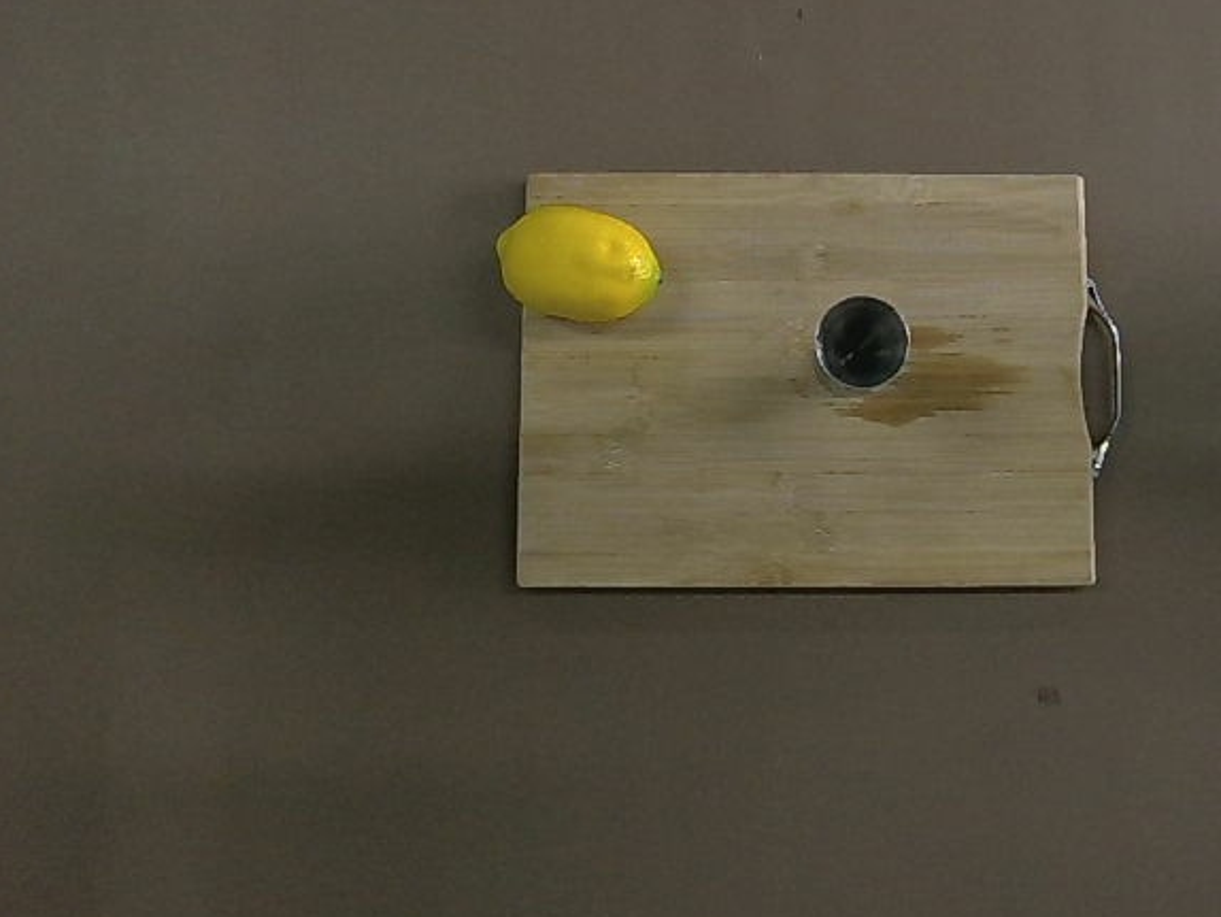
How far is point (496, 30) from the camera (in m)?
0.90
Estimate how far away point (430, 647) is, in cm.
84.9
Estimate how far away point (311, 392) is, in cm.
86.5
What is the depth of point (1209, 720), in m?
0.85
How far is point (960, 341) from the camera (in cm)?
85.8
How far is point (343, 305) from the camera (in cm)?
88.0
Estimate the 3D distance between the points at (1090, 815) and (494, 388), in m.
0.43
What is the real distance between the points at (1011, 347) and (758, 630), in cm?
22.3
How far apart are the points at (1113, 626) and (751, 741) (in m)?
0.22
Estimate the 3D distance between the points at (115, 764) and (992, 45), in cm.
66.2
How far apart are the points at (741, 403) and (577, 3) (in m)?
0.27
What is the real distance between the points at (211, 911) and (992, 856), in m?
0.44
